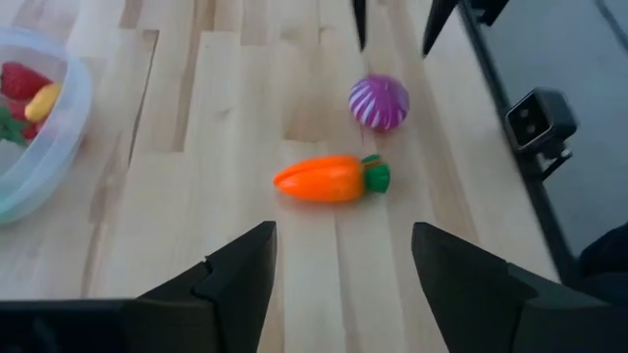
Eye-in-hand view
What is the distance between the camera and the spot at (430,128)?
0.319 m
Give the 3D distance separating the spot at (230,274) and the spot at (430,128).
0.293 m
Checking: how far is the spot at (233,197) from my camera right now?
0.266 m
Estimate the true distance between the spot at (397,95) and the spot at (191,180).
0.194 m
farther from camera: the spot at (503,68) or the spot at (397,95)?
the spot at (503,68)
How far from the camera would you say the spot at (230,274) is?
0.068 m
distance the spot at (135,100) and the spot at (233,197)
0.139 m
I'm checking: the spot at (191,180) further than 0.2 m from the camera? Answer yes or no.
yes
